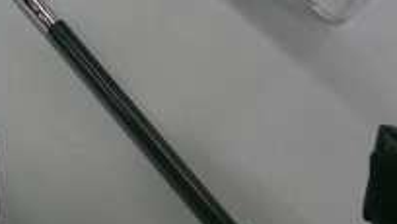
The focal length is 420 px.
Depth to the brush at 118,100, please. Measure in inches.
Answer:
5.7 in.
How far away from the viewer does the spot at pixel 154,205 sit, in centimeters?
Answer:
14.3 cm.
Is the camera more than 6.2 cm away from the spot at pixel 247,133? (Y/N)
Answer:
Y.
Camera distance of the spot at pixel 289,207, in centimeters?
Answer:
15.1 cm.
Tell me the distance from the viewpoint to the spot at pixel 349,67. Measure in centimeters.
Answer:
16.5 cm.
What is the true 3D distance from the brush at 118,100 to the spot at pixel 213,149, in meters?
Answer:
0.037 m.
